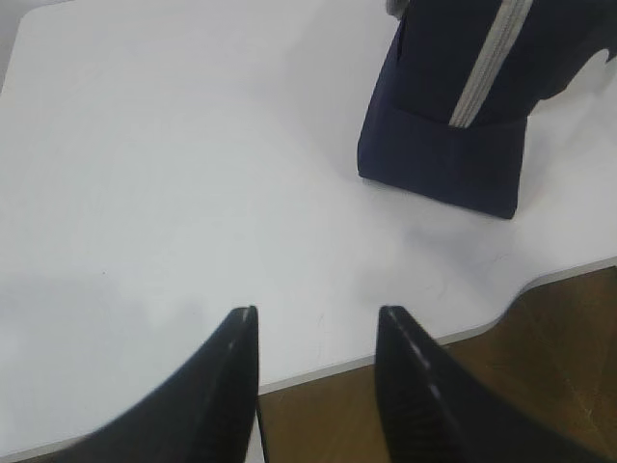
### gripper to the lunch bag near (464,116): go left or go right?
right

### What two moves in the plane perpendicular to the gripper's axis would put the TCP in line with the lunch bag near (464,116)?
4.0 in right / 0.9 in up

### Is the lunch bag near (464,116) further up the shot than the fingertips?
yes

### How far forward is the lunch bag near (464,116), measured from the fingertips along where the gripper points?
9.0 in

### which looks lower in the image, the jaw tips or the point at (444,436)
the point at (444,436)

